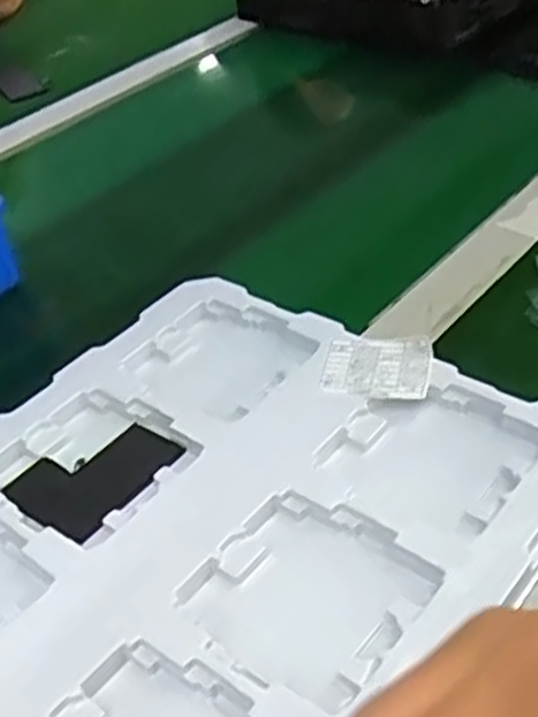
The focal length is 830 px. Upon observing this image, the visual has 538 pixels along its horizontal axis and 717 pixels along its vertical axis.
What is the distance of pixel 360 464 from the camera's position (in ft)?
1.326

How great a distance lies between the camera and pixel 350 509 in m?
0.379

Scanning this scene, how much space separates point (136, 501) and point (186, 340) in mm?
129

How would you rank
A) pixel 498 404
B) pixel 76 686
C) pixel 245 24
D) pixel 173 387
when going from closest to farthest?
pixel 76 686, pixel 498 404, pixel 173 387, pixel 245 24

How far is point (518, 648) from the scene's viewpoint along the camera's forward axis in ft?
0.517

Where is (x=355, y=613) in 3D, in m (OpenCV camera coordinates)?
(0.037, 0.108, 0.343)

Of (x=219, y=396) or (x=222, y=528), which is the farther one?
(x=219, y=396)

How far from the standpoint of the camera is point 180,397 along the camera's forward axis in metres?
0.459

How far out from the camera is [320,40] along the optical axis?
90.8cm

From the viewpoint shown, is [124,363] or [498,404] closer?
[498,404]

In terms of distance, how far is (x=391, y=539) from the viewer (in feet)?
1.195

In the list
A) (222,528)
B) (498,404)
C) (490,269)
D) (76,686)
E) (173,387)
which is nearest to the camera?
(76,686)

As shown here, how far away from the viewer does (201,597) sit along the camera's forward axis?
35.2cm

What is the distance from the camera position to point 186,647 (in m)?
0.333

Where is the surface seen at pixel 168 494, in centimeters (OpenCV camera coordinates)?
(-4.9, 6.6, 40.0)

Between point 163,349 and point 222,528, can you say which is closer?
point 222,528

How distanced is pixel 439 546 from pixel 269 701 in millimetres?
102

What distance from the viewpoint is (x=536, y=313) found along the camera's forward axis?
0.493 m

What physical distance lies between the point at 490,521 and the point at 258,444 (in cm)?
12.0

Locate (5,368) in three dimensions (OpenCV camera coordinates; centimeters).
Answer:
(-19.8, 0.8, 62.3)

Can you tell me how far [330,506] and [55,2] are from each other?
0.940 m

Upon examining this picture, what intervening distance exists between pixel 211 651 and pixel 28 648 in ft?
0.257

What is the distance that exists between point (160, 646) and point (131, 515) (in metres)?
0.076
